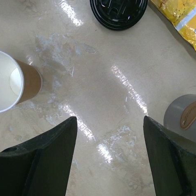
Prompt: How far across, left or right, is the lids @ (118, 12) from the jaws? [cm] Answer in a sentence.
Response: The lateral shift required before the jaws line up with the lids @ (118, 12) is 1.3cm right.

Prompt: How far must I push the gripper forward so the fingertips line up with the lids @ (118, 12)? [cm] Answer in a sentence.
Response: The forward offset of the lids @ (118, 12) from the gripper's fingertips along the gripper's pointing direction is 20.3cm.

